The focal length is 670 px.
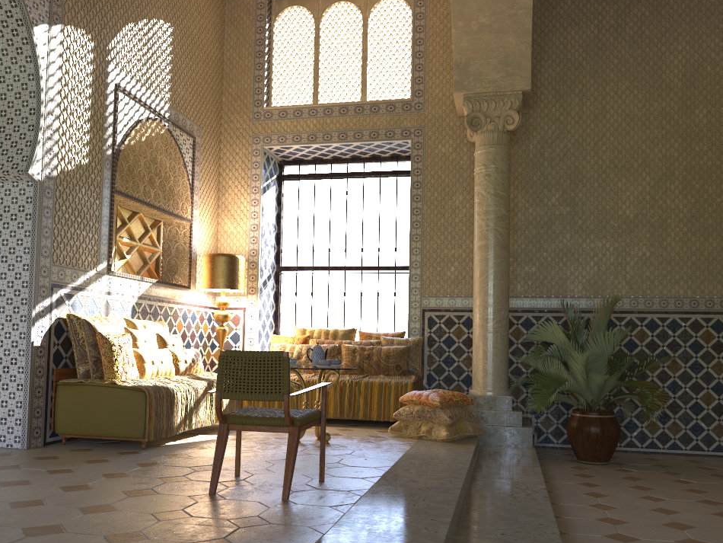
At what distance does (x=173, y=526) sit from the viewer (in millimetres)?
4514

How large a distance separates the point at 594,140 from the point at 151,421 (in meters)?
8.40

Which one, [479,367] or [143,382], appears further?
[479,367]

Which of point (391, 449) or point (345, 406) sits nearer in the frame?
point (391, 449)

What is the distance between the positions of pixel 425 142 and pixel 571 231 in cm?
299

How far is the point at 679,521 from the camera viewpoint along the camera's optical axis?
6448mm

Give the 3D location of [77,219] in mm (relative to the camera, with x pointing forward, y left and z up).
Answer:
(8621, 3624, 656)

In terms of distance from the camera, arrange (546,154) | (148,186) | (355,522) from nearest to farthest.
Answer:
(355,522)
(148,186)
(546,154)

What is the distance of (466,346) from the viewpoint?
11.6m

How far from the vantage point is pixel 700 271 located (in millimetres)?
10938

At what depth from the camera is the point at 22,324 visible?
25.4 ft

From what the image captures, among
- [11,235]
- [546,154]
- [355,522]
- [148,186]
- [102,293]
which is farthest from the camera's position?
[546,154]

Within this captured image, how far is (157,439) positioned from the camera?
8.65 metres

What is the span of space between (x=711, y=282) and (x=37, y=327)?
9.92 m

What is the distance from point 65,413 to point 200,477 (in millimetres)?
2674

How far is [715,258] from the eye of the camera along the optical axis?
10909 mm

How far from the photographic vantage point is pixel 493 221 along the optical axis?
10815mm

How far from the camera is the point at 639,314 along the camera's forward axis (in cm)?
1106

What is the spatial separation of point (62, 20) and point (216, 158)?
4.58m

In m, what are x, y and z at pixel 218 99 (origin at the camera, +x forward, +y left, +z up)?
(12.91, 2.71, 3.24)

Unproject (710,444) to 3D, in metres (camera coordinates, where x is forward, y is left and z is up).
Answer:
(10.61, -5.55, -2.75)

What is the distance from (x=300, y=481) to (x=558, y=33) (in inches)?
363

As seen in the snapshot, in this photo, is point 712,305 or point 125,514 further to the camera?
point 712,305
